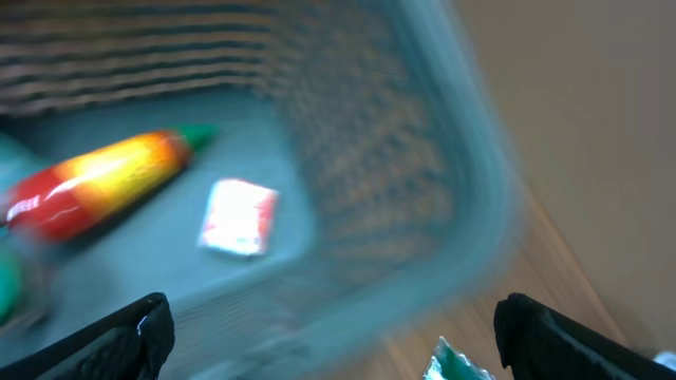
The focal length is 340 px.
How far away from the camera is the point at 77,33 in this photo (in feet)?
0.89

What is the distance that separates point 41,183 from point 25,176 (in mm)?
33

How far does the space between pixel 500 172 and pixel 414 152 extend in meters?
0.06

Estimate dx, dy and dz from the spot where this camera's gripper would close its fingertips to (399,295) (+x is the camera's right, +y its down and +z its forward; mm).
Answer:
(32, 18, 76)

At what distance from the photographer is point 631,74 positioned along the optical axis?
0.42 metres

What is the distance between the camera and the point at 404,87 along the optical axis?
0.23 metres

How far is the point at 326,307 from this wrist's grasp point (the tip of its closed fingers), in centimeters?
10.2

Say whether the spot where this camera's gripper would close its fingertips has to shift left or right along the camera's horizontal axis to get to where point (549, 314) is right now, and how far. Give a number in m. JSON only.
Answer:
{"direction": "right", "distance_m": 0.050}

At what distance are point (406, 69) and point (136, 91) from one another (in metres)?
0.29

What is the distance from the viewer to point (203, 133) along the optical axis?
38.1 centimetres

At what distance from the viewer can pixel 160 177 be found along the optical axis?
0.34 metres

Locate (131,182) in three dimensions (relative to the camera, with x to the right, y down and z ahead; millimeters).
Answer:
(-194, -9, 318)

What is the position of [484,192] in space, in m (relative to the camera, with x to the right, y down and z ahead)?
(0.084, 0.001, 0.197)

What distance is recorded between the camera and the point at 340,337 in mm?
161

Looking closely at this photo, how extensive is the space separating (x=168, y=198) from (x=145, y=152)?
6.0cm

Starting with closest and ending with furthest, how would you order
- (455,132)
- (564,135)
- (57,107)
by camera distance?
(455,132)
(57,107)
(564,135)

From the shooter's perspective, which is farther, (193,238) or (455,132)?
(193,238)

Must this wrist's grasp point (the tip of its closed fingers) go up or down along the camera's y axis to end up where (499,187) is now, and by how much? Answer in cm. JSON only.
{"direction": "up", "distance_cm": 3.6}

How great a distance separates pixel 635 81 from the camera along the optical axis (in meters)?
0.42

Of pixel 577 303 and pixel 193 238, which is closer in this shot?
pixel 193 238

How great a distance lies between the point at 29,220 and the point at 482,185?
1.130ft

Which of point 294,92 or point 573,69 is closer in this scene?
point 294,92

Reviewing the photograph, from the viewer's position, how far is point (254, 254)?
37.5 centimetres

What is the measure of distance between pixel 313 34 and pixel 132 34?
15.6 cm

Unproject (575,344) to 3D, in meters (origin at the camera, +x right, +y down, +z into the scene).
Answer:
(0.047, 0.031, 0.068)

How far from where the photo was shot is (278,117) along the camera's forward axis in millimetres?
411

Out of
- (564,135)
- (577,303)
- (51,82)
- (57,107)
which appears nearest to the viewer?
(51,82)
